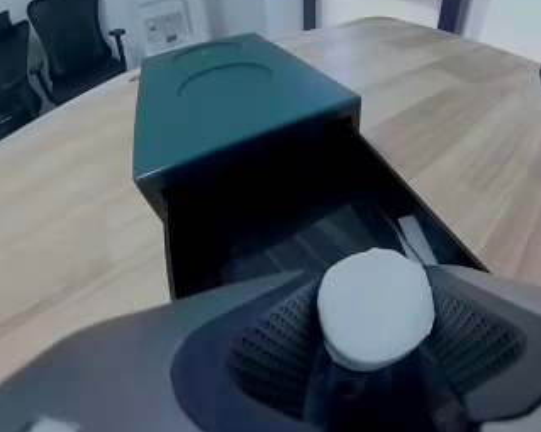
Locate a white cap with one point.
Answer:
(375, 307)

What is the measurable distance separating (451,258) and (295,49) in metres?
0.480

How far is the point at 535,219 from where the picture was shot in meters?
0.133

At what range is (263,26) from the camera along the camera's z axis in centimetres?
126.7

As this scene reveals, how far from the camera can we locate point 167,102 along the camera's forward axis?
0.200 metres

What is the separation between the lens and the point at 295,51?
1.411ft

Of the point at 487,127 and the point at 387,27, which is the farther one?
the point at 387,27

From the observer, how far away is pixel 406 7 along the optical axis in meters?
0.752

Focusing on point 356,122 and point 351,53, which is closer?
point 356,122

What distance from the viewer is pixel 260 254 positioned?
0.596ft

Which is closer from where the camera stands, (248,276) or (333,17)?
(248,276)

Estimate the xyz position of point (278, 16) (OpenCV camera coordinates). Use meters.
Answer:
(-0.039, -1.102, 1.209)

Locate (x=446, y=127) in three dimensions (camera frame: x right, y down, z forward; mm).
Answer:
(186, -91, 219)

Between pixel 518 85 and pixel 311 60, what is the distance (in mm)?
376

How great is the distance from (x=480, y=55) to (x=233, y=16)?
1.810m

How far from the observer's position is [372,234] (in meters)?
0.168

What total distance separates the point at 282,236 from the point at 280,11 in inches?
59.78

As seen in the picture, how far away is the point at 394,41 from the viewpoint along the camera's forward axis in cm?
42.5
